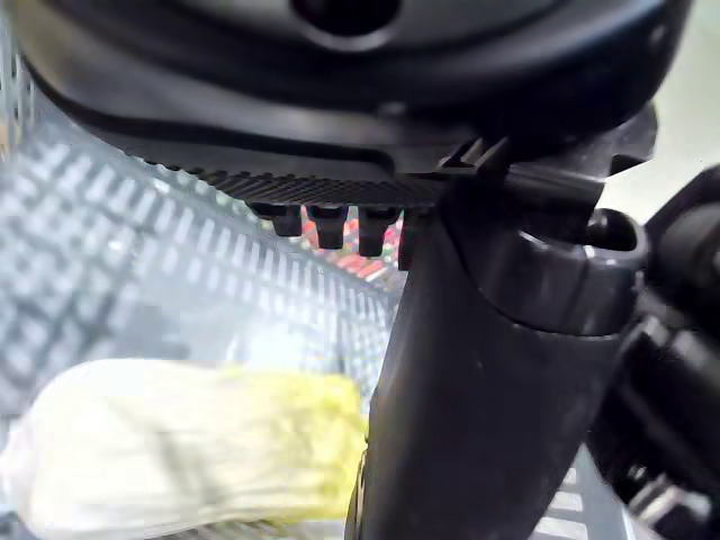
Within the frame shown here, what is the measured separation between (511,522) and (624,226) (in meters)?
0.057

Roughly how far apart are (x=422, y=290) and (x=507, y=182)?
0.073 ft

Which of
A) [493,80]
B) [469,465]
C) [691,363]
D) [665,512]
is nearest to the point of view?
[493,80]

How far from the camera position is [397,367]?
6.9 centimetres

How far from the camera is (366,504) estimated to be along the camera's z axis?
0.084 metres

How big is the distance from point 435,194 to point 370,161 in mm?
26

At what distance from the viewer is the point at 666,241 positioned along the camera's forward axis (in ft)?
0.351

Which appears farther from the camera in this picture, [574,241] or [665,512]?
[665,512]

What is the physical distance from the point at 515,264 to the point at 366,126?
28mm

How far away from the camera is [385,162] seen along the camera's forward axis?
0.052 metres

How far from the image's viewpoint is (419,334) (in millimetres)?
61

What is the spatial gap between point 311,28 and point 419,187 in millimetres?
37

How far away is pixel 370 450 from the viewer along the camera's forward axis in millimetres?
85

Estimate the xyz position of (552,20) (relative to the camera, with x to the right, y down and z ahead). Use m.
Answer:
(0.019, -0.029, 0.036)

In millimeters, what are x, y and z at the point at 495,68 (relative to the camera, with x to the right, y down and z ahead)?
(14, -26, 39)

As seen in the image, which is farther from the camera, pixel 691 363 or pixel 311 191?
pixel 691 363

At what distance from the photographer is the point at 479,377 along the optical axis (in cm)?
5.4

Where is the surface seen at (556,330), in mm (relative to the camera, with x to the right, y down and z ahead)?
(26, 6, 48)

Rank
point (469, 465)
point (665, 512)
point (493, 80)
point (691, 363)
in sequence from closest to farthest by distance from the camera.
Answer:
point (493, 80) < point (469, 465) < point (691, 363) < point (665, 512)

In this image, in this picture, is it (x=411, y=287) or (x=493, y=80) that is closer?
(x=493, y=80)

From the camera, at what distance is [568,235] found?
0.053 m

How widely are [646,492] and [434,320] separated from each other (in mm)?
166

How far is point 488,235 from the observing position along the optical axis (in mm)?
49
